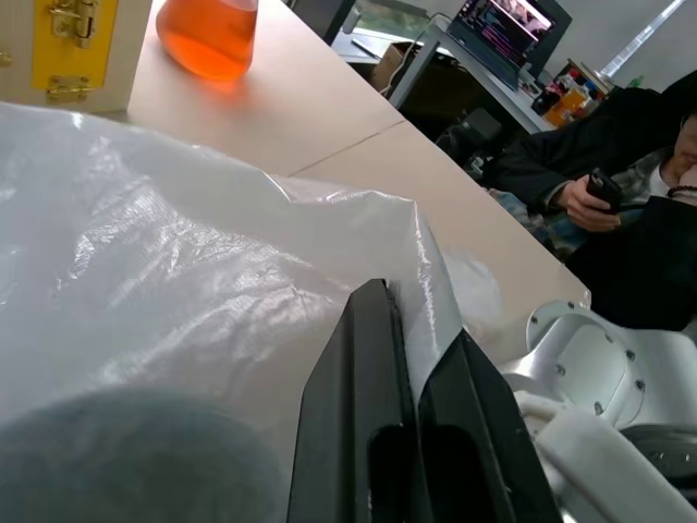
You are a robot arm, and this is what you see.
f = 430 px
Is the point at (609, 117) set back farther from the camera than the point at (241, 320)?

yes

Identify whichever of the point at (306, 253) and the person lies farther from the camera. Tell me briefly.

It would be the person.

Does the point at (118, 424) lie farther from the camera than the point at (610, 118)?

no

